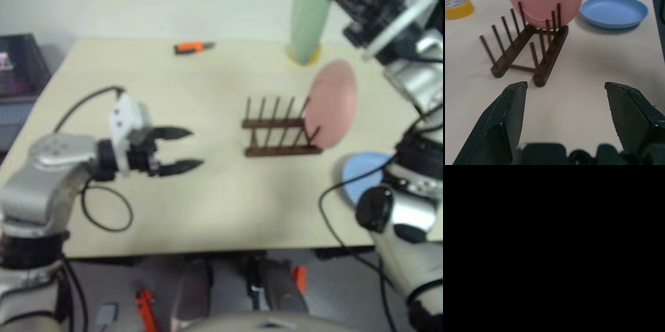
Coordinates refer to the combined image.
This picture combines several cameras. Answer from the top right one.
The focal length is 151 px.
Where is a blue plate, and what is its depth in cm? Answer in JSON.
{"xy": [614, 11], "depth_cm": 46.1}
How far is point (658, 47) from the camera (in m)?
0.34
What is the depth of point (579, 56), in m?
0.34
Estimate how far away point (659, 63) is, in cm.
31.0
